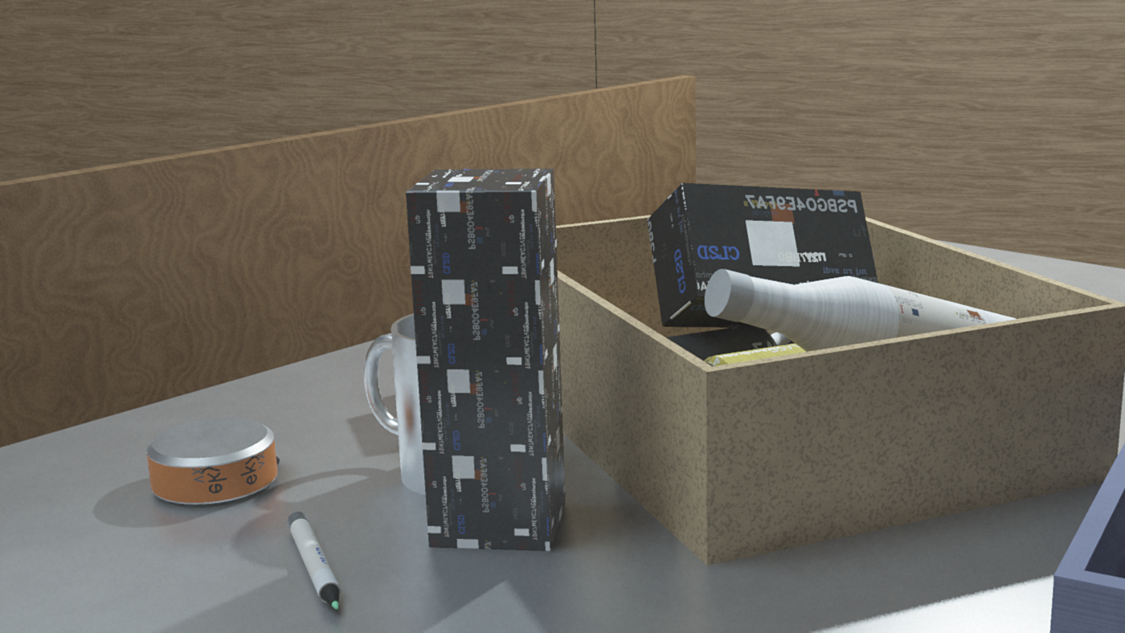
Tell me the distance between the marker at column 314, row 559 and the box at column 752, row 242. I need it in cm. 39.8 centimeters.
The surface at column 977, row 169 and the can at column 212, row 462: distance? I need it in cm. 275.8 centimeters.
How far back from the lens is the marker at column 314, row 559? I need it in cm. 80.6 centimeters.
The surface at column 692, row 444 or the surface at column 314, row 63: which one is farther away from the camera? The surface at column 314, row 63.
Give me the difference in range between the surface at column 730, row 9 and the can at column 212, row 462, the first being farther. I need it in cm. 256.4 centimeters.
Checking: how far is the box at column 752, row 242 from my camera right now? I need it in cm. 100.4 centimeters.
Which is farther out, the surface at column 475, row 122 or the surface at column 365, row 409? The surface at column 475, row 122.
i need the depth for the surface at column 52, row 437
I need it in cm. 105.1 centimeters.
